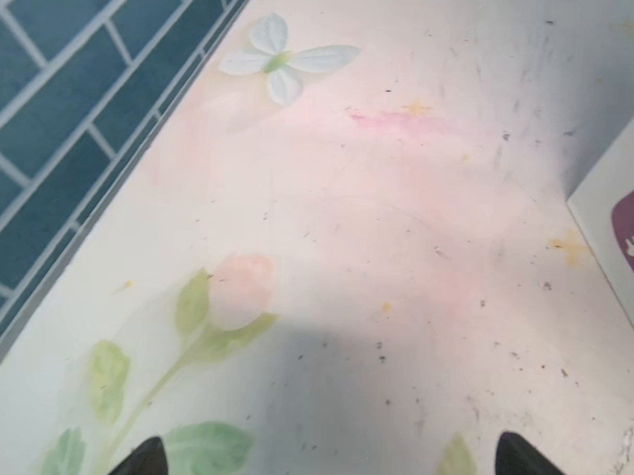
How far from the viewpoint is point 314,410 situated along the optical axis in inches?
6.79

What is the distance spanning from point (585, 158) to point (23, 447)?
14.29 inches

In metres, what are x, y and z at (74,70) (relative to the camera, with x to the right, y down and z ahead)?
(-0.179, -0.115, 0.273)

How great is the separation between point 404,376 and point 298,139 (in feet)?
0.553

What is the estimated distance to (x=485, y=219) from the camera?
0.213 m

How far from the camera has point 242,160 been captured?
259 mm

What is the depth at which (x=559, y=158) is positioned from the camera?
0.753 ft

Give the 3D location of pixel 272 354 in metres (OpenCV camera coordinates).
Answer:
(-0.023, 0.058, 0.188)

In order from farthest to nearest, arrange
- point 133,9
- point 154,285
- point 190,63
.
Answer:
point 190,63, point 133,9, point 154,285

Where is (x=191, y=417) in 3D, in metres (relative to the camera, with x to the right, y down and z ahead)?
(-0.062, 0.084, 0.177)

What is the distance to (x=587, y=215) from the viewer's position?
19.9 centimetres

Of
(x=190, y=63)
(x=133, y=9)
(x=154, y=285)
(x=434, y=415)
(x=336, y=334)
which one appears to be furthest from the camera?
(x=190, y=63)

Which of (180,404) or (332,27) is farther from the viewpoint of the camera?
(332,27)

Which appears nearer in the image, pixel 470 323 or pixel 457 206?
pixel 470 323

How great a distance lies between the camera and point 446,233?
0.211 m

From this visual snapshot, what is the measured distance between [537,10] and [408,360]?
314 millimetres

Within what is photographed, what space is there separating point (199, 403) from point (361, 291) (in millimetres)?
99

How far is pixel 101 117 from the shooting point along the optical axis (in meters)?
0.303

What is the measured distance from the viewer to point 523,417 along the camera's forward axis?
161 mm

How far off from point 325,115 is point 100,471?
243 mm

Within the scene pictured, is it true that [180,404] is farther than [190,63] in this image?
No

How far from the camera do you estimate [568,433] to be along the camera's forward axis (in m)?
0.156

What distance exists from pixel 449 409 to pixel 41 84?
0.320m
